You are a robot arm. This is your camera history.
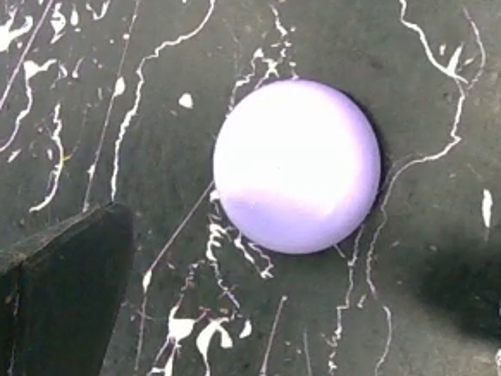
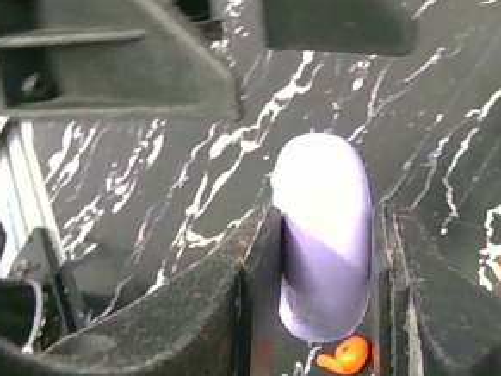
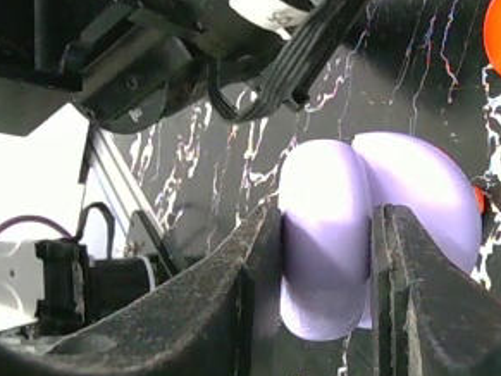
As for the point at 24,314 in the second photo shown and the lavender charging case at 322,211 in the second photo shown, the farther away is the point at 24,314 in the second photo shown.
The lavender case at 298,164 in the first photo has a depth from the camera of 18.6 centimetres.
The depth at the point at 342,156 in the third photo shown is 14.8 centimetres.
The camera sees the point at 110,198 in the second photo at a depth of 59.1 centimetres.
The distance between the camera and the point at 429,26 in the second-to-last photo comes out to 35.3 centimetres.
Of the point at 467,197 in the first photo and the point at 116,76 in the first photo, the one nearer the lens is the point at 467,197 in the first photo.
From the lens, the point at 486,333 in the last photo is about 7.4 centimetres away.
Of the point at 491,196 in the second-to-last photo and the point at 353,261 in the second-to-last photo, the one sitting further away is the point at 491,196 in the second-to-last photo.
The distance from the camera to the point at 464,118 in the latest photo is 31.7 centimetres.
